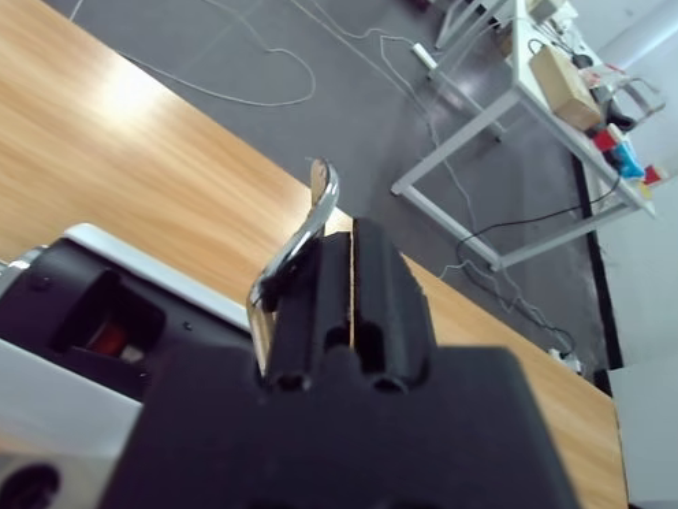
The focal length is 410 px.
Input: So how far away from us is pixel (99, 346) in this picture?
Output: 17.2 cm
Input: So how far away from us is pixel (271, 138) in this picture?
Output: 165.6 cm
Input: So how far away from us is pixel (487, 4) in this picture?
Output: 364.3 cm
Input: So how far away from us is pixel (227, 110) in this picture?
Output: 158.7 cm
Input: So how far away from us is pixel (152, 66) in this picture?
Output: 147.3 cm
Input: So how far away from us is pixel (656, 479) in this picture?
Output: 181.2 cm
